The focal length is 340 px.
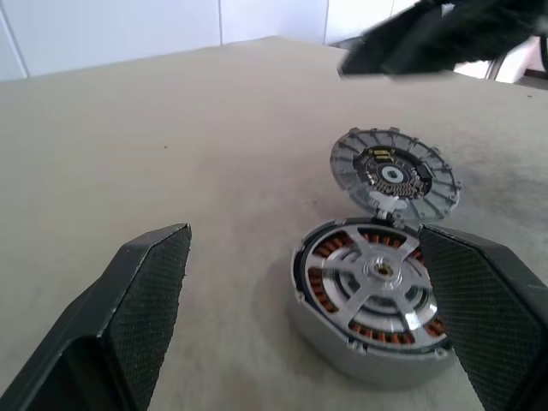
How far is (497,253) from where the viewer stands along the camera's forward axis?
0.073m

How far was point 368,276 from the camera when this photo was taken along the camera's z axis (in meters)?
0.145

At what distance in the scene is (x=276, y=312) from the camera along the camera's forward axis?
0.521 ft

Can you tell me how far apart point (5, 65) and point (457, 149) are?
53.6 cm

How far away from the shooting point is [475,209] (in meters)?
0.230

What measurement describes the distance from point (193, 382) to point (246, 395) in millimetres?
21

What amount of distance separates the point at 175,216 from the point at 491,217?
0.209 m

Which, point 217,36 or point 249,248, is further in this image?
point 217,36

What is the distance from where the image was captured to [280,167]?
26.7cm

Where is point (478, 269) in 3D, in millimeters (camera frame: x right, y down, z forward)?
(45, 13, 73)

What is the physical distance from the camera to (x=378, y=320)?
12.9 cm

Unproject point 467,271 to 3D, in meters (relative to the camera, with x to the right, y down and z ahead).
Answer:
(0.045, 0.014, 0.077)

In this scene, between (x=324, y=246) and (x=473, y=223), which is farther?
(x=473, y=223)

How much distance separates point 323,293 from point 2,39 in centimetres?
50.2

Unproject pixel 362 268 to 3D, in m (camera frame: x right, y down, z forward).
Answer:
(0.039, 0.026, 0.149)

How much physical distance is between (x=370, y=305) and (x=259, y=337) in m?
0.050

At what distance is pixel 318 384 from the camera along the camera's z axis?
0.132m

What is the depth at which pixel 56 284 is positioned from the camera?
166 mm

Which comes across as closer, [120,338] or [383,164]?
[120,338]

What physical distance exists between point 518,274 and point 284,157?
8.88 inches

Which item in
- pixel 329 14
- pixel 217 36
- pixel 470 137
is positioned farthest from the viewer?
pixel 329 14

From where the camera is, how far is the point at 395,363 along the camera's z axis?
11.7 centimetres

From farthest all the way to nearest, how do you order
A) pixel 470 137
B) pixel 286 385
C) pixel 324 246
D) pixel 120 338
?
pixel 470 137
pixel 324 246
pixel 286 385
pixel 120 338
